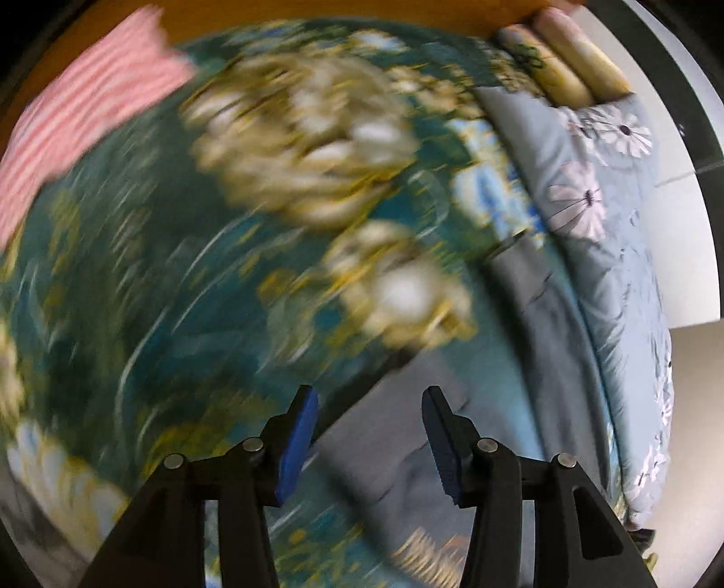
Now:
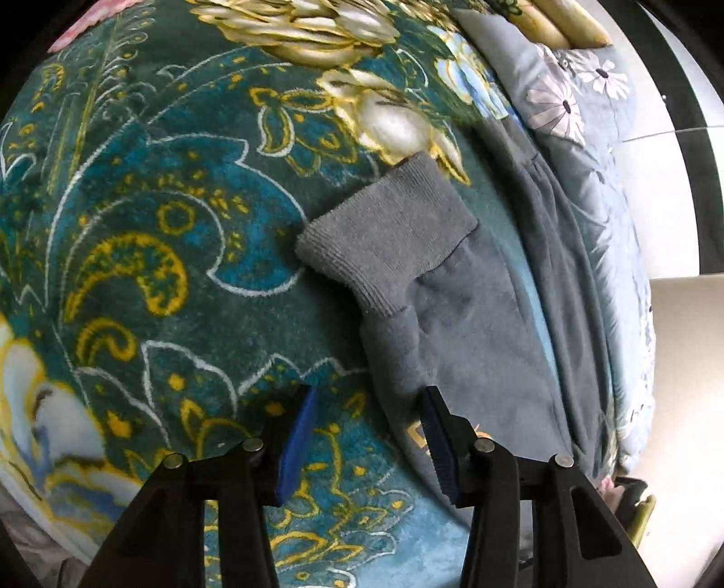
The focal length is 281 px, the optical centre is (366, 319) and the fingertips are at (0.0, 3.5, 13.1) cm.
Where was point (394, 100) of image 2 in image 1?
[408, 253]
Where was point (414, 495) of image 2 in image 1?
[392, 580]
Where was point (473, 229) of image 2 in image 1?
[466, 402]
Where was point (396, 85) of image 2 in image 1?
[411, 230]
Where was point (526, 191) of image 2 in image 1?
[531, 331]
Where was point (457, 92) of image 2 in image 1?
[474, 216]
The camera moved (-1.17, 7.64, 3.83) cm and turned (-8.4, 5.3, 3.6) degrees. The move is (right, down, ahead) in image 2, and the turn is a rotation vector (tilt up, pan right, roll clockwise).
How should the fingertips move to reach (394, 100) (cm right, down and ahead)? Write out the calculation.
Match in image 1: (408, 253)
Lens distortion: too large to triangulate
Estimated depth ≈ 14.4 cm
Right of the camera ≈ 1.9 cm
Down from the camera ≈ -14.7 cm
Offset = (right, down, depth) − fingertips = (1.9, -14.7, 14.4) − (0.0, 3.5, 13.1) = (1.9, -18.2, 1.3) cm
Is that point where the fingertips would close? no
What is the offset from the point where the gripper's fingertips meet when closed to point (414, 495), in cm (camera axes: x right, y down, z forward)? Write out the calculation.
Match in image 1: (392, 580)
Lens distortion: too large to triangulate
Estimated depth ≈ 14.1 cm
Right of the camera ≈ 2.8 cm
Down from the camera ≈ 10.4 cm
Offset = (right, down, depth) − fingertips = (2.8, 10.4, 14.1) − (0.0, 3.5, 13.1) = (2.8, 6.9, 1.0) cm
Is that point where the fingertips would close? no
